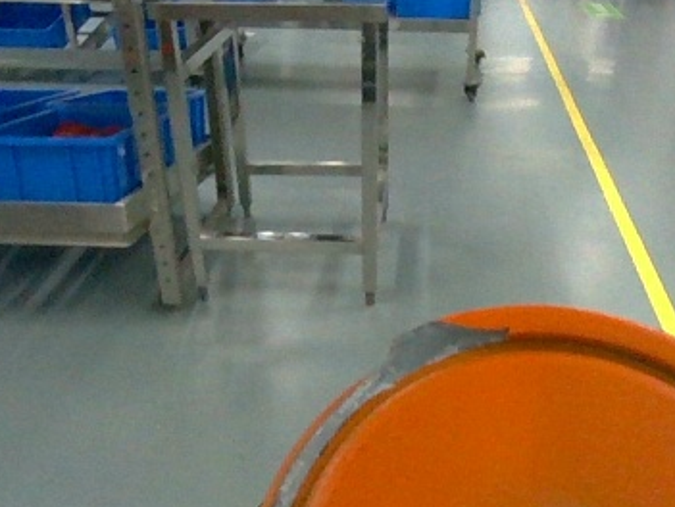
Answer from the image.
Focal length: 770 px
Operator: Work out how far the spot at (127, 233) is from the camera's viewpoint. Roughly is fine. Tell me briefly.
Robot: 187 centimeters, roughly.
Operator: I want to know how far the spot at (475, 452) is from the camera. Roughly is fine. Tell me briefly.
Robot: I'd estimate 8 centimeters.
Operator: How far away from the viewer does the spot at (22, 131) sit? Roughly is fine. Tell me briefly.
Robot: The depth is 209 centimeters.
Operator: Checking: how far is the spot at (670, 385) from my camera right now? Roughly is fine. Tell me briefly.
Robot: Estimated at 7 centimeters.
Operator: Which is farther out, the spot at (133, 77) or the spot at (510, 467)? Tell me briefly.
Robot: The spot at (133, 77) lies farther out.
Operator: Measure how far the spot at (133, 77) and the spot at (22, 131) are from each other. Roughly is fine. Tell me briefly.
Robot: approx 46 centimeters
